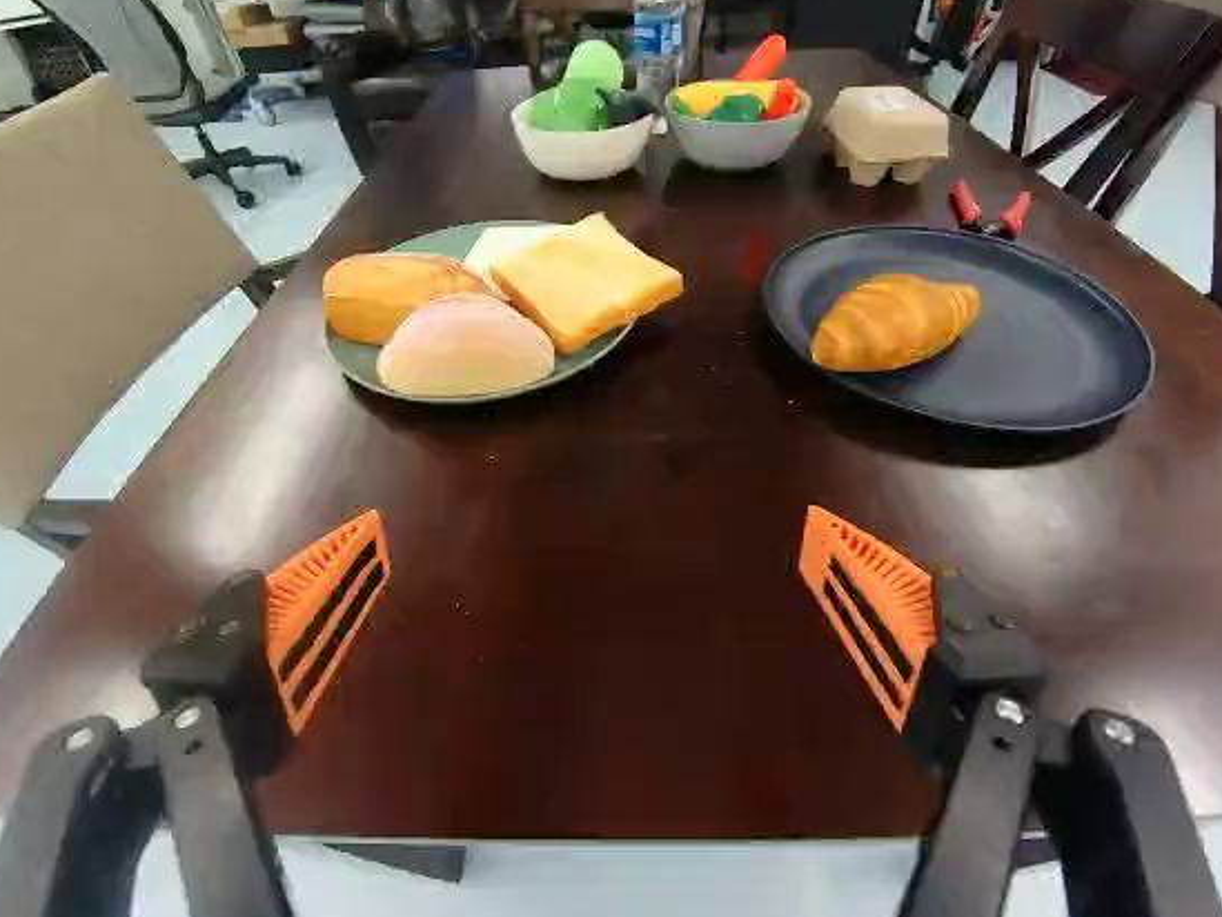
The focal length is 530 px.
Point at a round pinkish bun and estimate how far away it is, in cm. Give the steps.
Pixel: (466, 348)
Endpoints: (383, 346), (550, 346)
Span in pixels = 550 - 383 = 167 px
Actual span ≈ 10.5 cm
Distance from the camera = focal length * actual span / span in pixels = 530 * 10.5 / 167 = 33.3 cm
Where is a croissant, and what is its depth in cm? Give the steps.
Pixel: (898, 321)
Endpoints: (894, 274), (894, 370)
Span in pixels = 370 - 274 = 96 px
Actual span ≈ 6.7 cm
Distance from the camera = focal length * actual span / span in pixels = 530 * 6.7 / 96 = 37.0 cm
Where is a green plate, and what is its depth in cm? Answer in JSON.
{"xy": [546, 368], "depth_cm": 35.7}
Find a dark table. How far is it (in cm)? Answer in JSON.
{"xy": [595, 731], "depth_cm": 22.0}
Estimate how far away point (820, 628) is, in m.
0.246
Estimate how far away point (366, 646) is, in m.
0.250
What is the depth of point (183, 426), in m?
0.364
